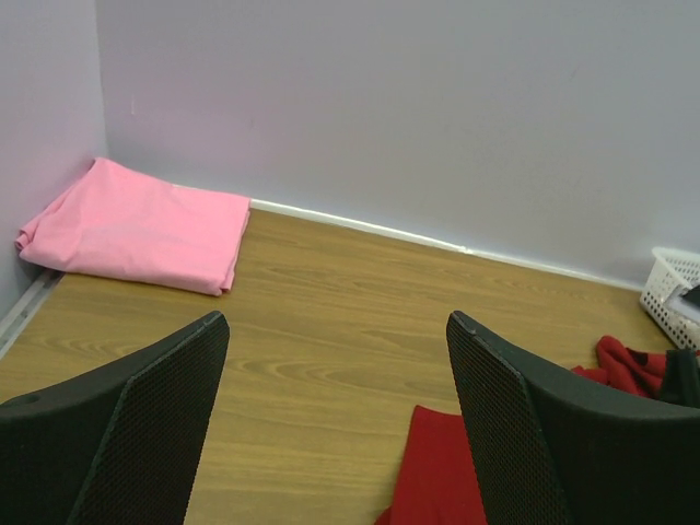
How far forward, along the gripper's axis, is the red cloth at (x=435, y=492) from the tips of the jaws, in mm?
15 millimeters
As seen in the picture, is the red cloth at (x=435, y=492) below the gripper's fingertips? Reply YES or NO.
YES
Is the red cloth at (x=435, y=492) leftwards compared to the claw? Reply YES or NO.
NO
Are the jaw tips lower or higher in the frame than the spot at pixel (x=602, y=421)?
higher
